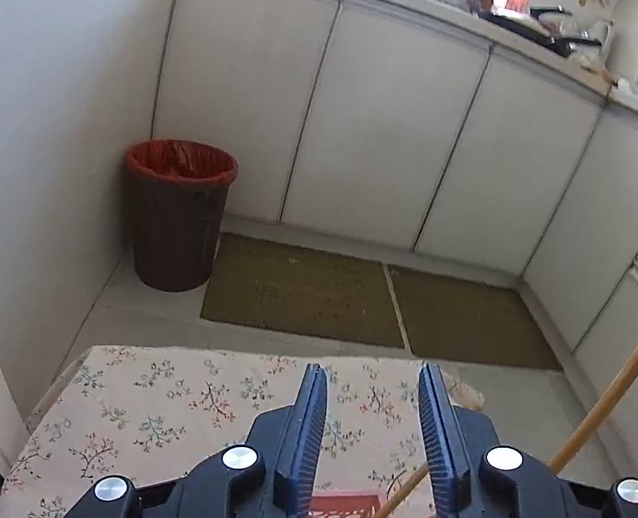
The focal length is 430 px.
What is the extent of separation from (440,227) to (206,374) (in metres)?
0.93

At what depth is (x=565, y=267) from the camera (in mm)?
1116

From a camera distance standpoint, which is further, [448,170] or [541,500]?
[448,170]

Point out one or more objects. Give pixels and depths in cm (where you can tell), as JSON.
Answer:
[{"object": "red liner", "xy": [181, 159], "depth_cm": 103.0}, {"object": "floral tablecloth", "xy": [154, 431], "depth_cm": 41.3}, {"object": "long wooden chopstick", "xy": [634, 361]}]

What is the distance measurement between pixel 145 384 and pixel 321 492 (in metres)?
0.26

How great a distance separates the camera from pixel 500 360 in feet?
3.50

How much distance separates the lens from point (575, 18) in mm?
1307

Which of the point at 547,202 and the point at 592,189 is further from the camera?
the point at 547,202

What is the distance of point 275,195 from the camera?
118.7 cm

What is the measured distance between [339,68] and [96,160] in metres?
0.61

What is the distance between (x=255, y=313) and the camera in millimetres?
1018

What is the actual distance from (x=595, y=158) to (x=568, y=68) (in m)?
0.28

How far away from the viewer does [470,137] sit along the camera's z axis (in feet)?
3.56

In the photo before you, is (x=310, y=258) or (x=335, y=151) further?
(x=310, y=258)

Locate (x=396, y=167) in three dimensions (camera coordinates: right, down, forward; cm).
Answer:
(20.6, -25.1, 113.9)

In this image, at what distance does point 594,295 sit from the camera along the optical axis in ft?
3.17

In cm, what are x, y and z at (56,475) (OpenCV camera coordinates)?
(-27.3, 21.0, 33.3)

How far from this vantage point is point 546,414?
0.92m
